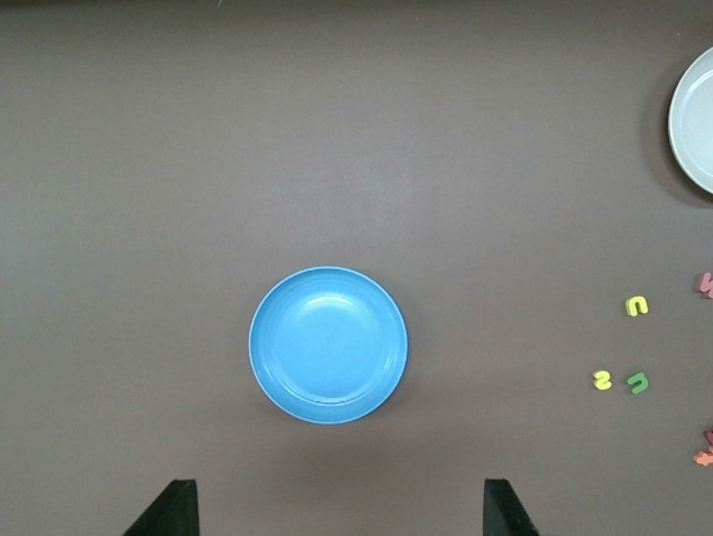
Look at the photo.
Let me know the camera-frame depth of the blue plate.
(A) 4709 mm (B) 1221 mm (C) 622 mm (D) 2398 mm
C
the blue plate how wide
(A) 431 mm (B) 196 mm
B
